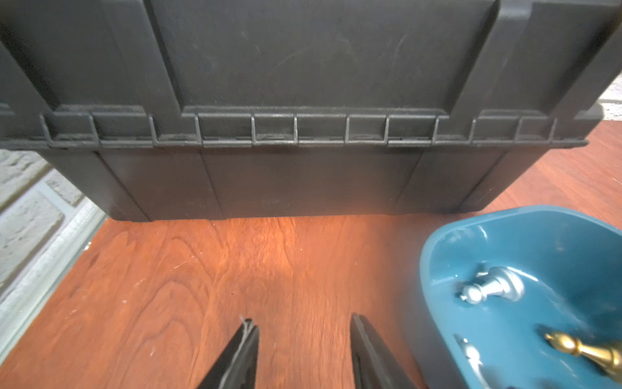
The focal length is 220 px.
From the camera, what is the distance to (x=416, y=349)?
0.462 ft

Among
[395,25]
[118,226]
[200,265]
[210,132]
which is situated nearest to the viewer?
[395,25]

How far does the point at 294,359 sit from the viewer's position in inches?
5.89

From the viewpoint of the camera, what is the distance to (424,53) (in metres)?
0.116

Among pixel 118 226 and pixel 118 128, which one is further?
pixel 118 226

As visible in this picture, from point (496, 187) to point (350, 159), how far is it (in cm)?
15.4

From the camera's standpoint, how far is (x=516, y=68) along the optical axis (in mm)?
125

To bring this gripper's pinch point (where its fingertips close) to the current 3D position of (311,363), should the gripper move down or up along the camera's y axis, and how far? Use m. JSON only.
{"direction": "down", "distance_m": 0.055}

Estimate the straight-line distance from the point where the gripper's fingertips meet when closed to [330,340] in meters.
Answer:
0.079

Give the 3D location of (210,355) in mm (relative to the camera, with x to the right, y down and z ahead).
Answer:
(-67, 102, 150)

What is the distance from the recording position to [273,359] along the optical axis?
0.489 ft

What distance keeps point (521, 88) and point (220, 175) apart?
0.204 meters

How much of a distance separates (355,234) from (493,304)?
4.67 inches

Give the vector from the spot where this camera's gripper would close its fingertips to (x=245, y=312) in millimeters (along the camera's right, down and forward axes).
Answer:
(-48, 33, 73)

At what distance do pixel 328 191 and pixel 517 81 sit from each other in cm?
13.7

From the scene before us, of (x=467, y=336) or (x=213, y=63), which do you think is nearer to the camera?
(x=213, y=63)

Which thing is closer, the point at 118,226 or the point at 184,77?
the point at 184,77

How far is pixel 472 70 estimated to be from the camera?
0.120 meters

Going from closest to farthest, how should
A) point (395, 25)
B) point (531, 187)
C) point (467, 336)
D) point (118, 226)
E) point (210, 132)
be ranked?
point (395, 25), point (210, 132), point (467, 336), point (118, 226), point (531, 187)

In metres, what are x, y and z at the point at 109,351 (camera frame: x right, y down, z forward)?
(-0.138, 0.100, 0.151)

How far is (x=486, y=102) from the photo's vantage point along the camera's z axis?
13.5cm

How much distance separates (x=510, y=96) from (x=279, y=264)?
199 mm

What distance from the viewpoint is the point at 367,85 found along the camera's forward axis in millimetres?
125

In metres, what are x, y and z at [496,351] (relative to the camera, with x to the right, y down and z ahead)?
(0.133, 0.101, 0.153)

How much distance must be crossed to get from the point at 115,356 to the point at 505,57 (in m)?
0.296

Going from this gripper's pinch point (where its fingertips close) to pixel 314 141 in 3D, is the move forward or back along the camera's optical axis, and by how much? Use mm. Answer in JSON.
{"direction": "forward", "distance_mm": 41}

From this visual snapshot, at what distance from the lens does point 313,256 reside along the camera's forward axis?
0.654 ft
